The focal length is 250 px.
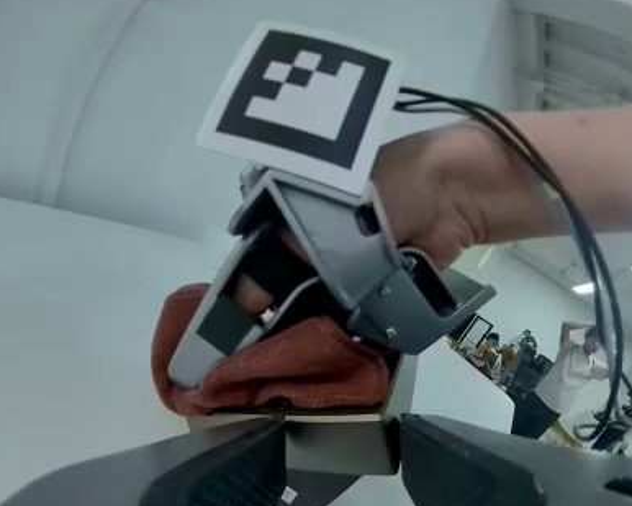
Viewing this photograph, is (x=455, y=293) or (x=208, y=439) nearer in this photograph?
(x=208, y=439)

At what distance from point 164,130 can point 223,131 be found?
441mm

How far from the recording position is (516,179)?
0.111 metres

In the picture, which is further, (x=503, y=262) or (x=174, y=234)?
(x=503, y=262)

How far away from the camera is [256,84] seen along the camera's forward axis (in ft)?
0.355

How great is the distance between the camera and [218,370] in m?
0.120

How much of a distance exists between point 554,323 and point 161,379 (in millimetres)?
5997

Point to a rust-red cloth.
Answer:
(287,359)

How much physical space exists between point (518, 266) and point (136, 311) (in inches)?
239.24

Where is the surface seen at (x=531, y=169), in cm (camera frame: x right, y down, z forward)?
(11.4, -5.1, 10.7)

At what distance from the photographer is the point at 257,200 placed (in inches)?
4.30

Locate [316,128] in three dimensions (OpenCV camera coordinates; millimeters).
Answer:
(0, -54, 106)

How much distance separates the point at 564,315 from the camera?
347.7cm

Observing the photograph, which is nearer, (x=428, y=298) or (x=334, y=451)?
(x=334, y=451)

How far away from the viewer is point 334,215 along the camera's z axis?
0.346ft

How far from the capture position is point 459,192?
0.120 metres

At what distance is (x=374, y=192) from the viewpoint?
0.340ft

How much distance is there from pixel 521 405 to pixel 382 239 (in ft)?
8.028
